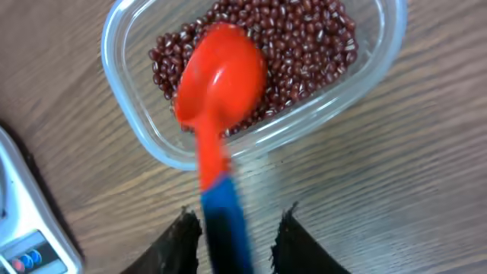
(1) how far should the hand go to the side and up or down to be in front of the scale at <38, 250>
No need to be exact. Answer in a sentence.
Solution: To line the gripper up with the scale at <38, 250>, it should move 0.21 metres to the left and 0.14 metres down.
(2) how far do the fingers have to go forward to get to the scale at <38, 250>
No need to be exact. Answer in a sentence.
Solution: The fingertips would come level with the scale at <38, 250> after a forward move of 0.11 metres.
